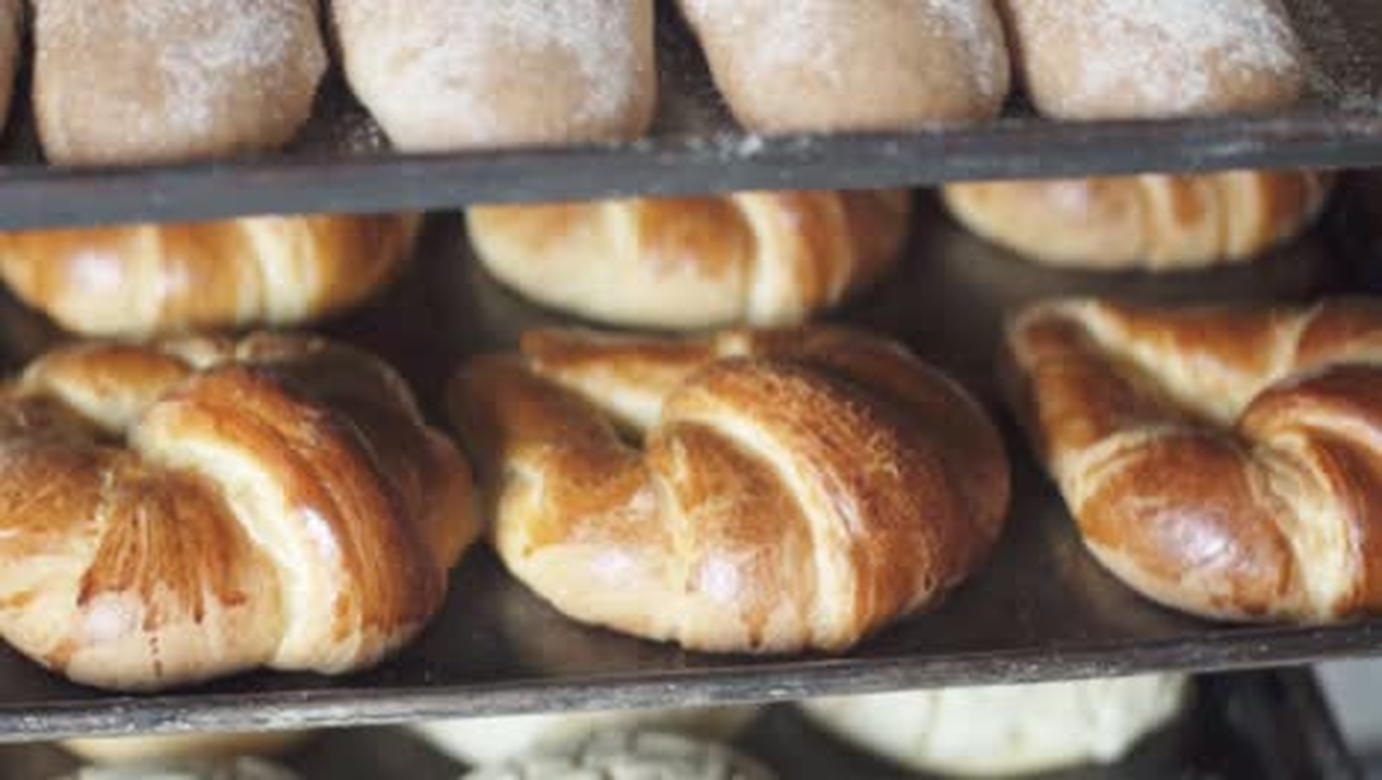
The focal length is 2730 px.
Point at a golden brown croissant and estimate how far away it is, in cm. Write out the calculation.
Position in the image: (733, 483)
Opposite edges: (479, 459), (1005, 506)
Size in pixels = sqrt((1005 - 479)**2 + (506 - 459)**2) = 528 px
Real size ~ 12.0 cm
Distance = focal length * real size / size in pixels = 2730 * 12.0 / 528 = 62.0 cm
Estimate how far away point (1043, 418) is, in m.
0.67
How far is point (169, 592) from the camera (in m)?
0.58
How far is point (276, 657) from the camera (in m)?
0.60
